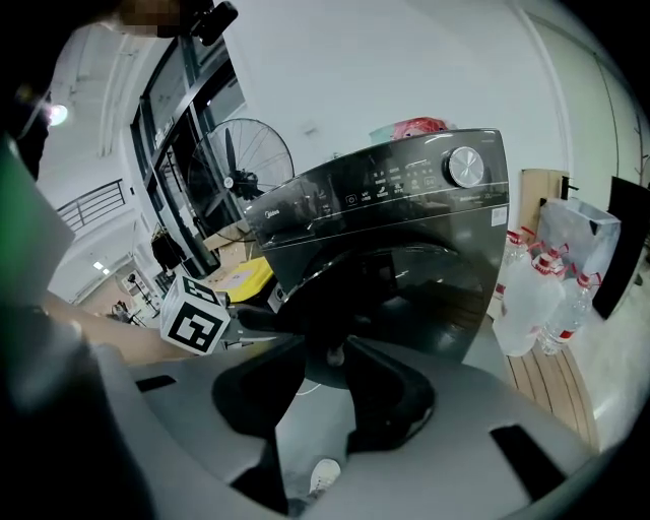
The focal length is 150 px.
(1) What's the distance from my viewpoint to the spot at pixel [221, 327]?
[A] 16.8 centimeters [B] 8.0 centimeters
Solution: A
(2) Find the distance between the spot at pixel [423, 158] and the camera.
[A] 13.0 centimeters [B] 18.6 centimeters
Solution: B
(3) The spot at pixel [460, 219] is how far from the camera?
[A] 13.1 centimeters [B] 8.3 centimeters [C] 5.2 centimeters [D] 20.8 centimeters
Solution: D
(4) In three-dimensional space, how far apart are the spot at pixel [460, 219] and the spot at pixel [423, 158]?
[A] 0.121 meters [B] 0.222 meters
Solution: A
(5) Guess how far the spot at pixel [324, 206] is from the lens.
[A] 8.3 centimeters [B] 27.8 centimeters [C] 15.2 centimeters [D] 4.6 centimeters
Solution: B
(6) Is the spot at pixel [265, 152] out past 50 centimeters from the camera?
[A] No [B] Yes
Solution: B
